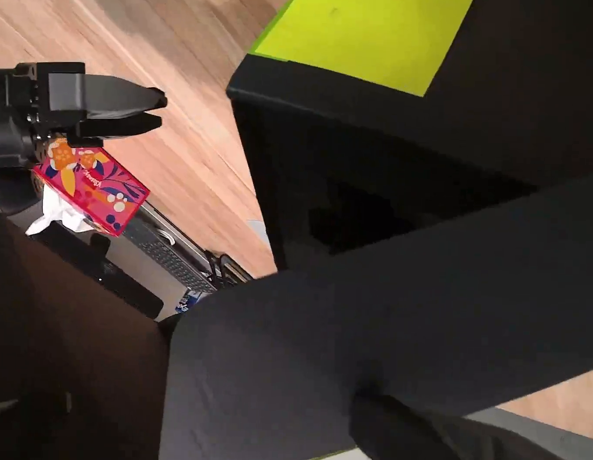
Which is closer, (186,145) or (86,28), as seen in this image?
(86,28)

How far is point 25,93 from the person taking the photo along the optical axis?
0.862 ft

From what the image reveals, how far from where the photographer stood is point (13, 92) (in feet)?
0.860

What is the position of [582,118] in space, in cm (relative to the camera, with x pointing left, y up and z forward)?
(-10.7, 4.2, 16.2)

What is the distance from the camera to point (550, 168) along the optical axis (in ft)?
0.498

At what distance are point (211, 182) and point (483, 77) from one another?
1.773 feet

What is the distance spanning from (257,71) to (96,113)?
0.152 metres

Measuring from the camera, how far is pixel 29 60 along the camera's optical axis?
60.8cm

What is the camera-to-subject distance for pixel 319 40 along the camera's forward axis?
0.193 m

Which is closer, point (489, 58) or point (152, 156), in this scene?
point (489, 58)

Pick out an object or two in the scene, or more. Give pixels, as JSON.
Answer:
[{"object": "lid", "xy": [260, 402]}]

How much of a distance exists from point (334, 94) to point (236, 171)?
43.7 centimetres

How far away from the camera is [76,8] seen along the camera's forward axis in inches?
17.55

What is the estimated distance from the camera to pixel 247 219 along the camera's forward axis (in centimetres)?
73.3

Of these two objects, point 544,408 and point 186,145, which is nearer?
point 186,145

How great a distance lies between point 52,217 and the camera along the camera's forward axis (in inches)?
31.59

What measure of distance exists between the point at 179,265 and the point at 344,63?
0.989 meters

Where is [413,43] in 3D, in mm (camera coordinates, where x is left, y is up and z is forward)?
(-50, 78, 186)
